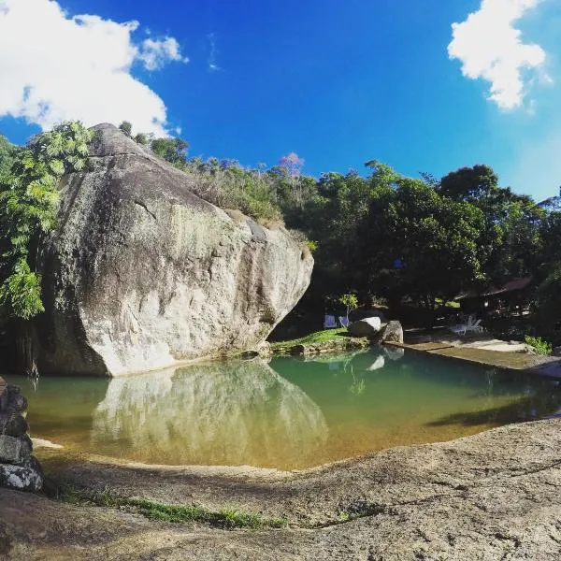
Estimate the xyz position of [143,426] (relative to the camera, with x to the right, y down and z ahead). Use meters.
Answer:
(-2.73, 2.92, 9.30)

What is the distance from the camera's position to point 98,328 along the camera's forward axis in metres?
15.1

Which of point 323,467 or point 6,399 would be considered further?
point 323,467

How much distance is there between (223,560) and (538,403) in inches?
327

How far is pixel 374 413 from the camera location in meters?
9.52

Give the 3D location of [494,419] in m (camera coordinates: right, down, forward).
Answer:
(3.91, 2.54, 8.54)

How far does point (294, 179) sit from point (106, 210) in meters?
40.0

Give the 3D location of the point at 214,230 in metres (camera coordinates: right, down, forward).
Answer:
(-2.53, -1.92, 17.92)

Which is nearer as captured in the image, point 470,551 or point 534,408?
point 470,551

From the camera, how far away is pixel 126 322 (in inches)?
620

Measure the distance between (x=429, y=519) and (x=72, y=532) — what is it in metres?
2.75

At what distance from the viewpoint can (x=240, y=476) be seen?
616cm

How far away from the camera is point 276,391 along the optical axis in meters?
12.4

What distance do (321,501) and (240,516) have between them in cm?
89

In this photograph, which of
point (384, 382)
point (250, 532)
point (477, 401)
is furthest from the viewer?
point (384, 382)

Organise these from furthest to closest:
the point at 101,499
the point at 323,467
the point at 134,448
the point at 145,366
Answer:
the point at 145,366
the point at 134,448
the point at 323,467
the point at 101,499

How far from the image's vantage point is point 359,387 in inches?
485

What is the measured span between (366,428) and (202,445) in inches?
118

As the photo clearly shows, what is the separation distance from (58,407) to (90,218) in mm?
7333

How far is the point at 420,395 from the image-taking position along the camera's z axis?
1089 centimetres

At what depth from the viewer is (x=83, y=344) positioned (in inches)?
592

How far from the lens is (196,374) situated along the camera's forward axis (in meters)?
15.5

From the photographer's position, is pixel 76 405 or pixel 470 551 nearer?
pixel 470 551
